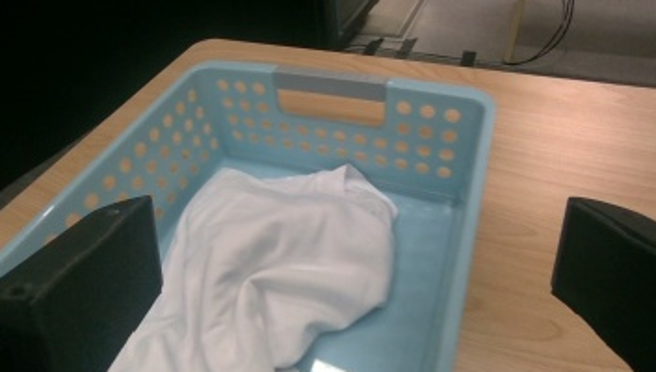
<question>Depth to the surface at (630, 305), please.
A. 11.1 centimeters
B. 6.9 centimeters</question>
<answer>B.</answer>
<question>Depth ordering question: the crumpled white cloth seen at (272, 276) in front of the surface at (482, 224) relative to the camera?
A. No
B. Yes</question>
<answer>B.</answer>
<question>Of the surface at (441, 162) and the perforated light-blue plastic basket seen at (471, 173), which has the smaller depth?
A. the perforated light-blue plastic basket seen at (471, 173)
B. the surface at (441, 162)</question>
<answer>A.</answer>
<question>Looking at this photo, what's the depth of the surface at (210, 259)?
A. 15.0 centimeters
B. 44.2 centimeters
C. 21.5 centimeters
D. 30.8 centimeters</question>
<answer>C.</answer>
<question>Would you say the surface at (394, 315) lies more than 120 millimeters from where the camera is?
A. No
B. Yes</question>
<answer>B.</answer>
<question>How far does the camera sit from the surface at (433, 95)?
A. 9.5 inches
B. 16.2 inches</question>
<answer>A.</answer>
